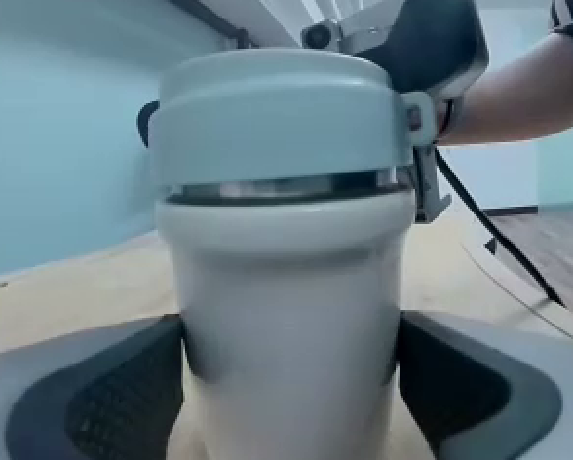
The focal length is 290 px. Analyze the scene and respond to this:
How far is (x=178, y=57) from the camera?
1.270 m

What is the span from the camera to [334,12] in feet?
6.165

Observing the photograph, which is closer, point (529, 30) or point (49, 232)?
point (49, 232)

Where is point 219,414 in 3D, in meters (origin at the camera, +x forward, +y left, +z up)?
(0.092, 0.022, -0.062)

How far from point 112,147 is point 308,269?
116.7 cm

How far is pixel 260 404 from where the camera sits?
0.082 m

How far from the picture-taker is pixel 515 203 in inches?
119.57

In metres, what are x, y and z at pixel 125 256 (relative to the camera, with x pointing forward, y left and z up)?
(0.547, 0.316, -0.059)

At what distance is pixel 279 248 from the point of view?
0.063 metres

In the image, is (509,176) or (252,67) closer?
(252,67)

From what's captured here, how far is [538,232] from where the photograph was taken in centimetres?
255.8

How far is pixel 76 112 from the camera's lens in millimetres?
819

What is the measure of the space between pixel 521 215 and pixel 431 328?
422.6 cm

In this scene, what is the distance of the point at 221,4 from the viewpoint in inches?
51.94

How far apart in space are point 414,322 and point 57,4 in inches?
48.79

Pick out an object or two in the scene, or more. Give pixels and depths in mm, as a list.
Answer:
- travel cup (287, 347): 74 mm

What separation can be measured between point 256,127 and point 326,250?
0.031 metres

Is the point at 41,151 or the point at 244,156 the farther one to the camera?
the point at 41,151
